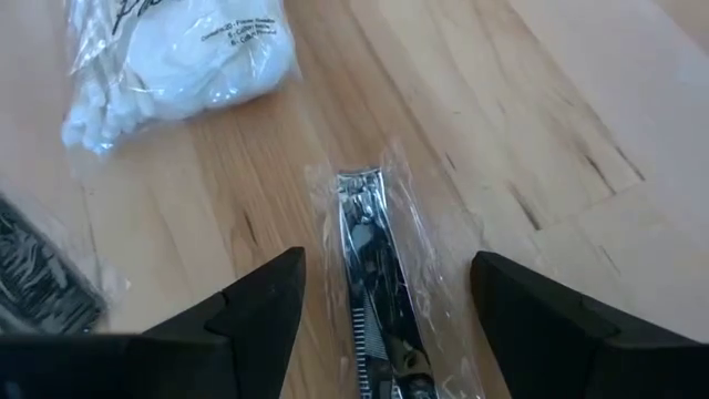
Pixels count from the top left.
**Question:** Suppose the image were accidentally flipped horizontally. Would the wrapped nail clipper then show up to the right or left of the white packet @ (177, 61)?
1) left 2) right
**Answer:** 1)

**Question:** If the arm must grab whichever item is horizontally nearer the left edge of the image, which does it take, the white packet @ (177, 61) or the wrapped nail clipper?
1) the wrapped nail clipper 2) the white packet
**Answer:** 2)

